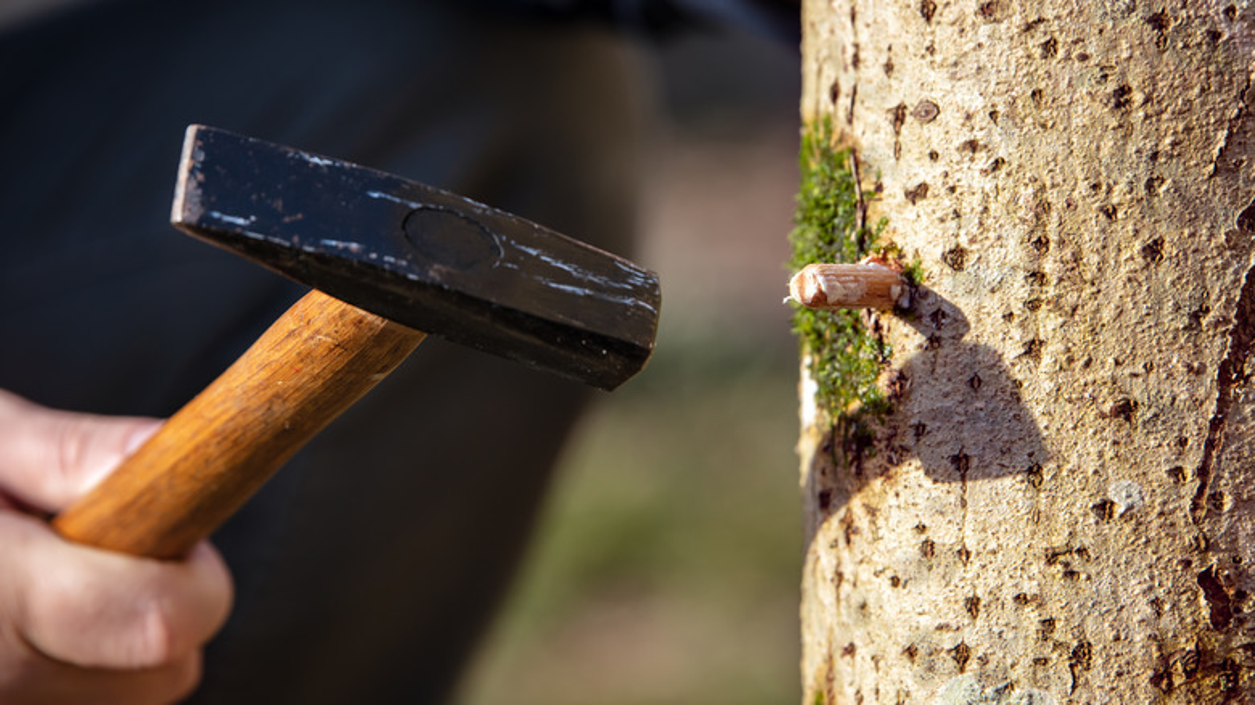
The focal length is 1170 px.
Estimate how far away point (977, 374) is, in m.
0.23
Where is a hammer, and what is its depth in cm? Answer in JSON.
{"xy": [353, 324], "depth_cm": 25.2}
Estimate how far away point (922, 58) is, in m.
0.24
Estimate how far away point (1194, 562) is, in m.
0.22
